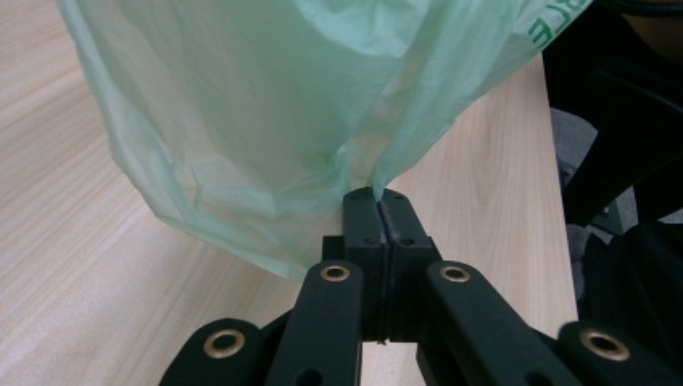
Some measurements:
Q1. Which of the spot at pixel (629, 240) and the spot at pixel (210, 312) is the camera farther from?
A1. The spot at pixel (629, 240)

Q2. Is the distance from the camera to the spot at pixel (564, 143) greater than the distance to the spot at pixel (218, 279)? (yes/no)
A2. Yes

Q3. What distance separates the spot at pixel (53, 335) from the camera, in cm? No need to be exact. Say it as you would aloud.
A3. Fifteen centimetres

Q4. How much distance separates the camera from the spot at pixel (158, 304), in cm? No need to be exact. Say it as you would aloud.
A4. Sixteen centimetres

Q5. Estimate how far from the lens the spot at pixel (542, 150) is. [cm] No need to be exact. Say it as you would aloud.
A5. Thirty-two centimetres

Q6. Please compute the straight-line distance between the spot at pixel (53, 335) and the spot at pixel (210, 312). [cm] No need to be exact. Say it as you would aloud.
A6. Six centimetres

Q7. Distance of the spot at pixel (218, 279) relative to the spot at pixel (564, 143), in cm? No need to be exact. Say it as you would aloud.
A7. One hundred eighty centimetres

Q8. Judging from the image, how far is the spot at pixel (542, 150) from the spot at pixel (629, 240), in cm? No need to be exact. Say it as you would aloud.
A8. Seventeen centimetres

